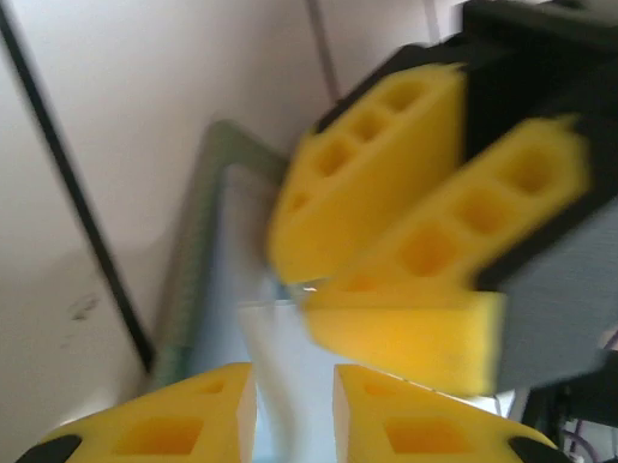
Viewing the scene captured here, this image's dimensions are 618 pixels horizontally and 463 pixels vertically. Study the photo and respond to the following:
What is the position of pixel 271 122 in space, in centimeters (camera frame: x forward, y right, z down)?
(14.0, -1.1, -3.2)

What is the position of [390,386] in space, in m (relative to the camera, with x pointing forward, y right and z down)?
(0.081, 0.014, 0.026)

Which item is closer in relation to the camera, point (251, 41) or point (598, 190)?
point (598, 190)

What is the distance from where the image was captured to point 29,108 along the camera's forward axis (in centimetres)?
8.6

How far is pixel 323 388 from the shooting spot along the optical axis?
15.4cm

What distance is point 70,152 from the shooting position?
0.092 m

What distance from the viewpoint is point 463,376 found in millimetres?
93

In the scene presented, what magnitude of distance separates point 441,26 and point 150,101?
18.5 centimetres

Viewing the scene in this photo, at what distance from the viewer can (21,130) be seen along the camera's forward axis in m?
0.085

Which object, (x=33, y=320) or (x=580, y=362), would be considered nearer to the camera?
(x=33, y=320)

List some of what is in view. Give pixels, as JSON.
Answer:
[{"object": "pale clear sleeve", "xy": [273, 342]}]

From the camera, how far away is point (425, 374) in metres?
0.097

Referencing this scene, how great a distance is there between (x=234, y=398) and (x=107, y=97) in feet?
0.221

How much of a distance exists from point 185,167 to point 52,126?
0.108ft

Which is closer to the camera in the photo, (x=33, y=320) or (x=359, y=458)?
(x=359, y=458)

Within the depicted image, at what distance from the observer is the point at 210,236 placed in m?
0.121

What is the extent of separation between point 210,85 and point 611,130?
0.089 m

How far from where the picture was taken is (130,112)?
103 mm
